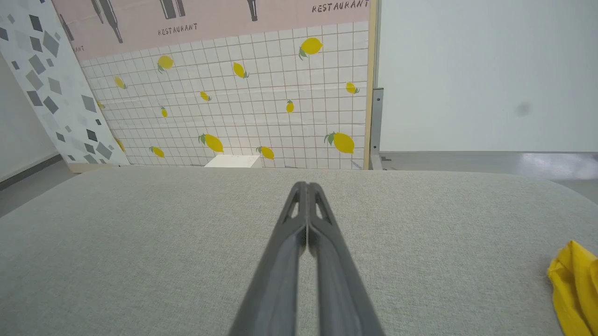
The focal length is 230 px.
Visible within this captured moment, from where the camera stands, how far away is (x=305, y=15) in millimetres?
736

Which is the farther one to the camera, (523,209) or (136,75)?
(136,75)

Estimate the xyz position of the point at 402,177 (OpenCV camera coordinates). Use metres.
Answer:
(0.178, 0.018, 0.396)

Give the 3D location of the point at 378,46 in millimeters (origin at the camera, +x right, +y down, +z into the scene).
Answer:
(304, -460, 875)

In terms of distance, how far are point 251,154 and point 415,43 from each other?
2.609 feet

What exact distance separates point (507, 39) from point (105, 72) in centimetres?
161.6

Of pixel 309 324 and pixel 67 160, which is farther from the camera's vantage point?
pixel 67 160

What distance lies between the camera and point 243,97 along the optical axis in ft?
3.012

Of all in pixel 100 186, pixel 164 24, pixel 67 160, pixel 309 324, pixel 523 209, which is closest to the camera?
pixel 309 324

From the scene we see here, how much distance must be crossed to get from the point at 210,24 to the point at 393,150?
35.96 inches

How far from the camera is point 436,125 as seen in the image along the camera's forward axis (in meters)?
0.981

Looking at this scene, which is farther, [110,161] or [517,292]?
[110,161]

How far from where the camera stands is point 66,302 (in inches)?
9.39

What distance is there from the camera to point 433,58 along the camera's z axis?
2.830 ft

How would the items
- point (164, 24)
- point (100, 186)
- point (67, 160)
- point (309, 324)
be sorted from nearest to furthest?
point (309, 324)
point (100, 186)
point (164, 24)
point (67, 160)

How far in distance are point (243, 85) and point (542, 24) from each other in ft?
3.538

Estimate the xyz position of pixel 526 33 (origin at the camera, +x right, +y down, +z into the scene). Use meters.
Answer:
(0.797, -0.466, 0.762)

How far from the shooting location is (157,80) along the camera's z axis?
960 millimetres

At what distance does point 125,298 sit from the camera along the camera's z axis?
9.28 inches

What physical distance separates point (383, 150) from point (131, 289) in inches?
41.36

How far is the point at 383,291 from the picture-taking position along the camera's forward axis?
8.45 inches

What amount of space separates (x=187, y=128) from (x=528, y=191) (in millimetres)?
1138

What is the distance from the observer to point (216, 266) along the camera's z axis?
25.8 centimetres
